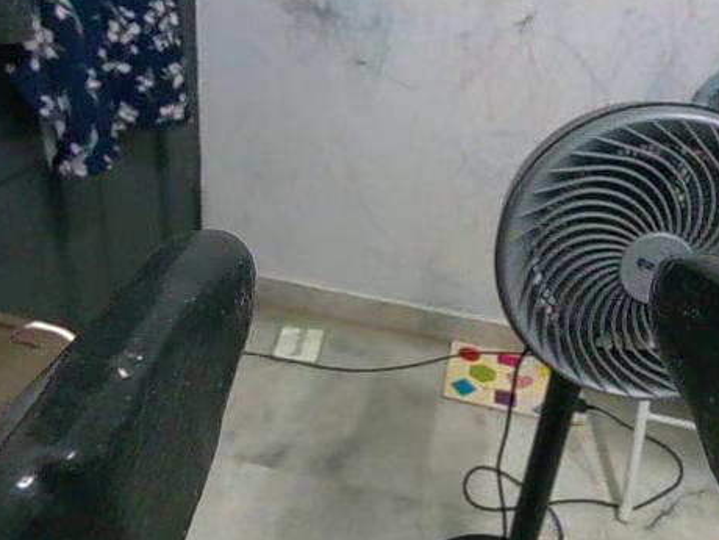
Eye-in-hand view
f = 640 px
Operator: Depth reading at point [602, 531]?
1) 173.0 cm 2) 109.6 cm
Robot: 2
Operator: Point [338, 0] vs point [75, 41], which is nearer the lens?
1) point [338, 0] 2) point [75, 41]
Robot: 2
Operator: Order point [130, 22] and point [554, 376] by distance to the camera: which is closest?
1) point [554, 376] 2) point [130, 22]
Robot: 1
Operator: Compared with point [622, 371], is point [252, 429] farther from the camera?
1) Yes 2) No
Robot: 1
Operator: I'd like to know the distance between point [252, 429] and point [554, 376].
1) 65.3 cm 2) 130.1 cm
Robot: 1
